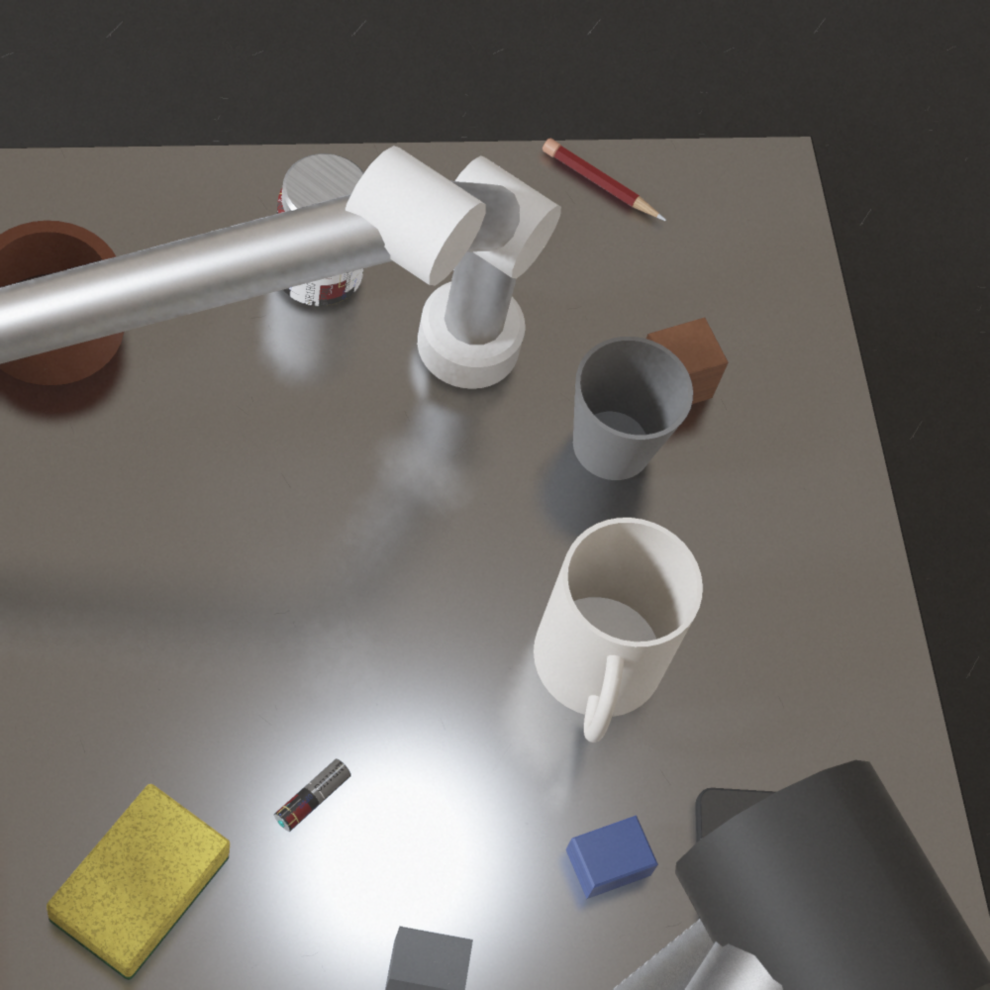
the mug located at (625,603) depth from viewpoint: 1.32 metres
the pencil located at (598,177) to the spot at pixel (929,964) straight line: 0.81 metres
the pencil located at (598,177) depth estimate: 1.46 metres
